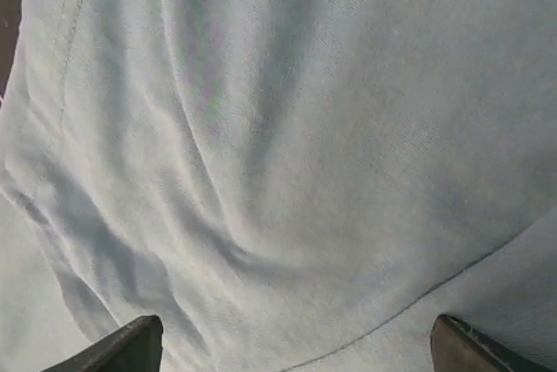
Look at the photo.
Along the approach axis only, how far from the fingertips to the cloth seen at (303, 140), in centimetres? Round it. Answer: The axial distance from the jaws to the cloth seen at (303, 140) is 5 cm.
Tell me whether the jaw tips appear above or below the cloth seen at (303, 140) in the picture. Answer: In the picture, the jaw tips are below the cloth seen at (303, 140).
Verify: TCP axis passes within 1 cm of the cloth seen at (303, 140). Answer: No
